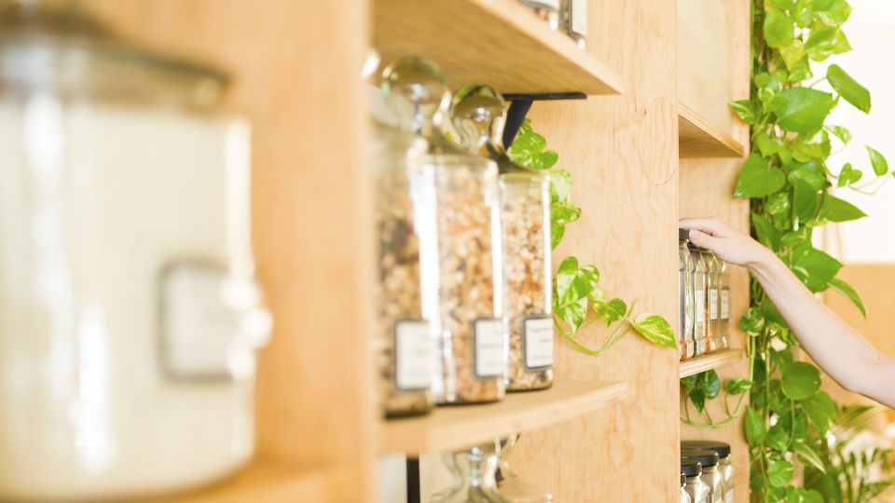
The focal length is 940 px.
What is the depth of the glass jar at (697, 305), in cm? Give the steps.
Edges: (695, 245), (702, 355)
Physical span ≈ 22.5 cm
Span in the image = √((702 - 695)² + (355 - 245)²) = 110 px
Depth = focal length · physical span / span in the image = 940 · 22.5 / 110 = 192.3 cm
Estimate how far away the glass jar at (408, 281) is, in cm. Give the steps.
Edges: (396, 119), (402, 416)
Physical span ≈ 26.0 cm
Span in the image = √((402 - 396)² + (416 - 119)²) = 297 px
Depth = focal length · physical span / span in the image = 940 · 26.0 / 297 = 82.3 cm
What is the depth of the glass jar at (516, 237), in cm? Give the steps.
Edges: (484, 85), (545, 388)
Physical span ≈ 35.9 cm
Span in the image = √((545 - 484)² + (388 - 85)²) = 309 px
Depth = focal length · physical span / span in the image = 940 · 35.9 / 309 = 109.2 cm
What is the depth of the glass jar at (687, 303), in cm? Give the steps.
Edges: (684, 228), (686, 359)
Physical span ≈ 25.4 cm
Span in the image = √((686 - 684)² + (359 - 228)²) = 131 px
Depth = focal length · physical span / span in the image = 940 · 25.4 / 131 = 182.3 cm
